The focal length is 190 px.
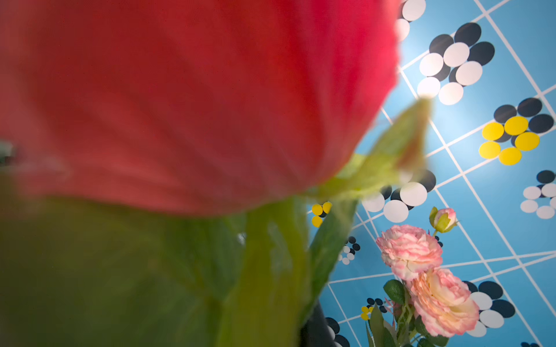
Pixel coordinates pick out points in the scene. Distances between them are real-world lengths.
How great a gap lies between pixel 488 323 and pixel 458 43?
579 mm

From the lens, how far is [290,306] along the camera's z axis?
0.216 feet

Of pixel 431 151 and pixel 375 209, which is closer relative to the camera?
pixel 431 151

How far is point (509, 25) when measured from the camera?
35.4 cm

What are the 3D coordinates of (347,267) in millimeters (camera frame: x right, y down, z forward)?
(171, 263, 561)

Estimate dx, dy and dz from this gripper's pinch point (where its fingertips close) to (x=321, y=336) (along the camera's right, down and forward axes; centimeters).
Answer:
(0.9, -0.3, -3.6)

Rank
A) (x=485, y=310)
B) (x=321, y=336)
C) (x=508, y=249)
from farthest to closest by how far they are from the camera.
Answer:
(x=485, y=310), (x=508, y=249), (x=321, y=336)

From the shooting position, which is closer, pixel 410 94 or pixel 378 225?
pixel 410 94

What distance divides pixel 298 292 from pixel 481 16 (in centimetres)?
56.2

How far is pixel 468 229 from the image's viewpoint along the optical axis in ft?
1.402

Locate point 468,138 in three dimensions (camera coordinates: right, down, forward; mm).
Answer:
(371, -60, 400)

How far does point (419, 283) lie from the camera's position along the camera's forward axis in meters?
0.248

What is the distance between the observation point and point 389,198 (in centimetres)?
48.3

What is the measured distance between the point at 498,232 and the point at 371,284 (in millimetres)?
304

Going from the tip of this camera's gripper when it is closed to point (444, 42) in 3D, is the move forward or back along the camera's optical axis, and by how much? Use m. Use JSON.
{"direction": "forward", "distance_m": 0.294}

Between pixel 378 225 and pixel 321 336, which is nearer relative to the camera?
pixel 321 336

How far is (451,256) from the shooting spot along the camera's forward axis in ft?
1.475

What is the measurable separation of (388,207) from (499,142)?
0.239m

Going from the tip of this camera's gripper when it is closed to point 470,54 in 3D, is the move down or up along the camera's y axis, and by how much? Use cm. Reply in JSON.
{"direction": "up", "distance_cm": 26.2}

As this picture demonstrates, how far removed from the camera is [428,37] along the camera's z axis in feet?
1.304

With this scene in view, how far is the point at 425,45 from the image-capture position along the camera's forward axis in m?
0.402

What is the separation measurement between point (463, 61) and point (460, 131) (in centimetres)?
12.9

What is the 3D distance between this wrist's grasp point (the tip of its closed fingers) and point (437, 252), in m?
0.234

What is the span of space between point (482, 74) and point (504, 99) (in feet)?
0.196

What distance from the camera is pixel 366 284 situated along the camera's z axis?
1.797 ft

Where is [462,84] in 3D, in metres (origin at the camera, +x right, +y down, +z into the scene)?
(0.347, -0.161, 0.389)

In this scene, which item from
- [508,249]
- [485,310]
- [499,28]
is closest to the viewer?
[499,28]
